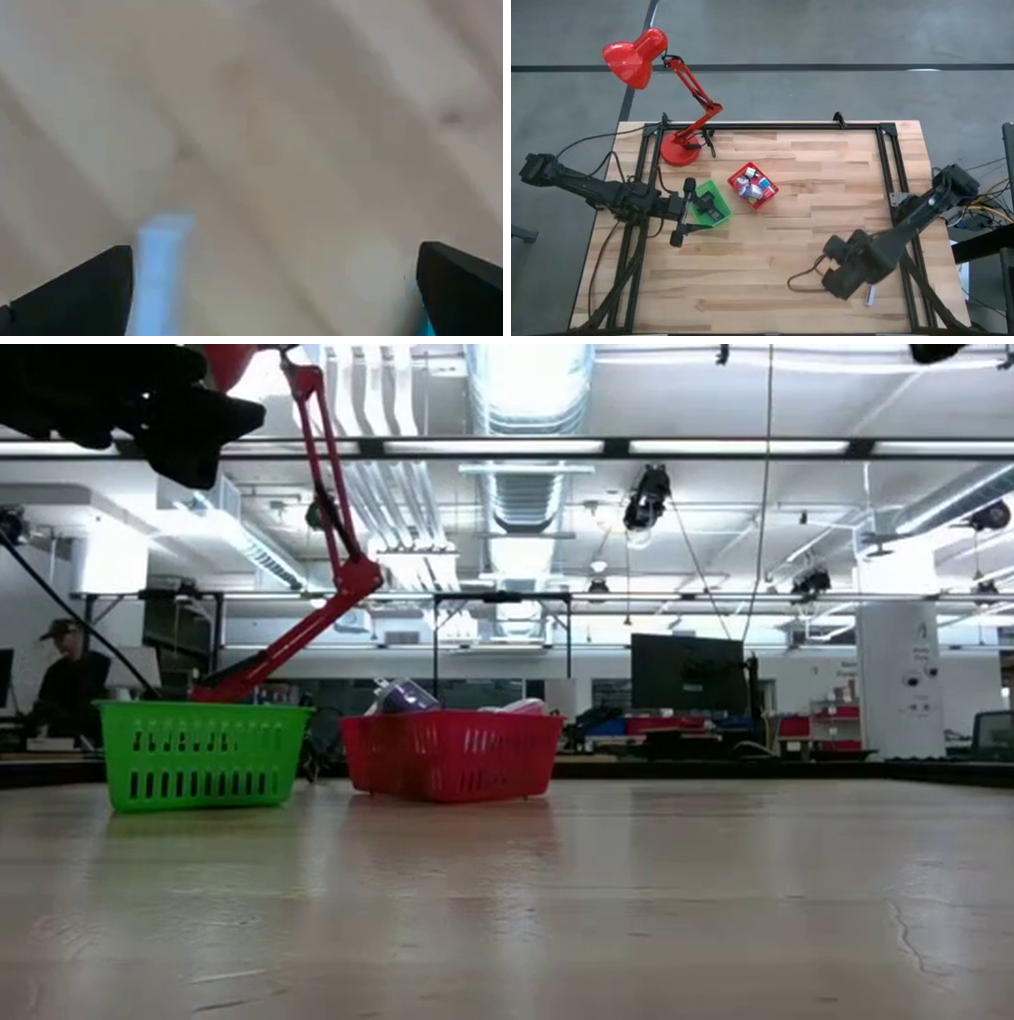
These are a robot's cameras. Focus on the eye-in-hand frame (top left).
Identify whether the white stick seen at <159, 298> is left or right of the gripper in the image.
Going by the photo, left.
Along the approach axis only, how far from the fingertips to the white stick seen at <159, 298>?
64 mm forward.
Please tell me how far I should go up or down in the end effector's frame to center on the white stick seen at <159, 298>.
A correction of 50 mm down.
